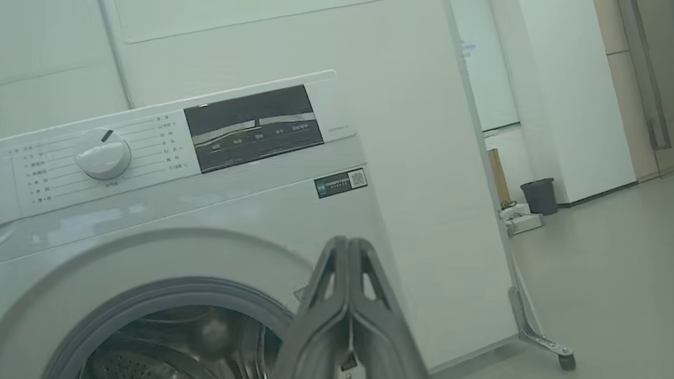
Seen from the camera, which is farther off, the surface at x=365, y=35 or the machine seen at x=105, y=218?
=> the surface at x=365, y=35
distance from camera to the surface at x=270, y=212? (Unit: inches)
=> approximately 18.7 in
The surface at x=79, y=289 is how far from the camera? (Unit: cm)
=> approximately 44.2 cm
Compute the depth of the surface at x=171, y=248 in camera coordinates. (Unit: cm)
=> approximately 46.1 cm
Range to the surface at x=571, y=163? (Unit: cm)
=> approximately 326.7 cm
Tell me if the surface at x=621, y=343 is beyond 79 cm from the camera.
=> yes
